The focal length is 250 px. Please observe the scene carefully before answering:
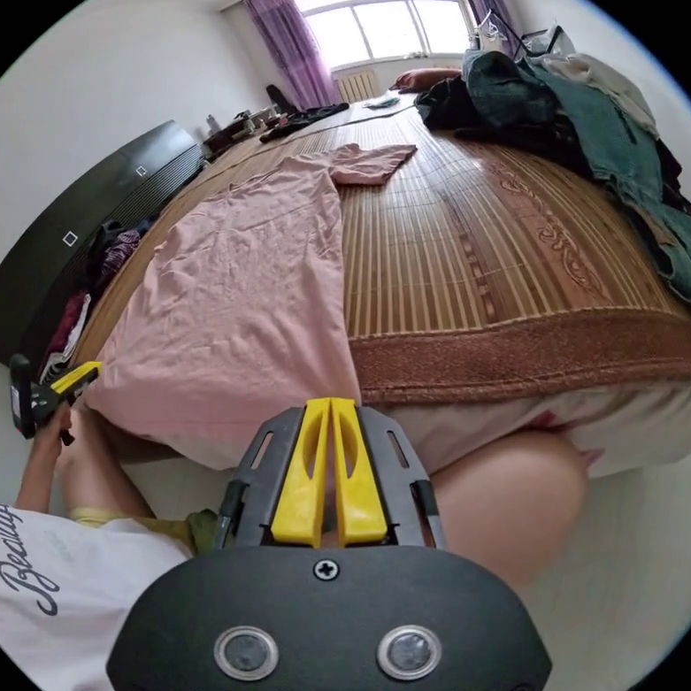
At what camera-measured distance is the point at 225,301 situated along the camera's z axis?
0.453m

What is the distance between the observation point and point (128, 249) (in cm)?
118.9

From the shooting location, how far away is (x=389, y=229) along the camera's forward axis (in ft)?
1.401

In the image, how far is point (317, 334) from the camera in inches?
13.30

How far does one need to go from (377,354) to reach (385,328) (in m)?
0.037

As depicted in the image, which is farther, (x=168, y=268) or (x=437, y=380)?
(x=168, y=268)

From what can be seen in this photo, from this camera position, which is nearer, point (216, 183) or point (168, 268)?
point (168, 268)

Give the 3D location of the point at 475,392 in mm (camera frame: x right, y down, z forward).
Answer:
(140, 47, 244)

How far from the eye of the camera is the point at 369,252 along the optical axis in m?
0.409

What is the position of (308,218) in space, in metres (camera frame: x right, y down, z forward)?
(-0.083, -0.302, 0.549)

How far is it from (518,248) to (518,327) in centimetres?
13.6

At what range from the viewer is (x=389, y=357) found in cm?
29.9

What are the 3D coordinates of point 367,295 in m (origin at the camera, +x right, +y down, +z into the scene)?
(0.032, -0.072, 0.358)

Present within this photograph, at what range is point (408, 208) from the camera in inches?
17.59

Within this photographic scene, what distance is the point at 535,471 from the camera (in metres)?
0.183

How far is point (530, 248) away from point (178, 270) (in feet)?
2.609

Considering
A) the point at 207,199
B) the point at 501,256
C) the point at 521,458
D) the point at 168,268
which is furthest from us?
the point at 207,199

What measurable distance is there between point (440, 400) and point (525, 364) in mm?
104

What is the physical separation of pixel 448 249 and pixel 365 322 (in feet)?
0.566

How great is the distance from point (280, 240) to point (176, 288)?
11.72 inches

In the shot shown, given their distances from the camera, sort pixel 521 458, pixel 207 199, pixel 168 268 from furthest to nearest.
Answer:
1. pixel 207 199
2. pixel 168 268
3. pixel 521 458

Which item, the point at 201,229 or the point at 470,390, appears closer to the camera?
the point at 470,390

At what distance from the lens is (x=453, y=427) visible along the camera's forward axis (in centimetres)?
24.9
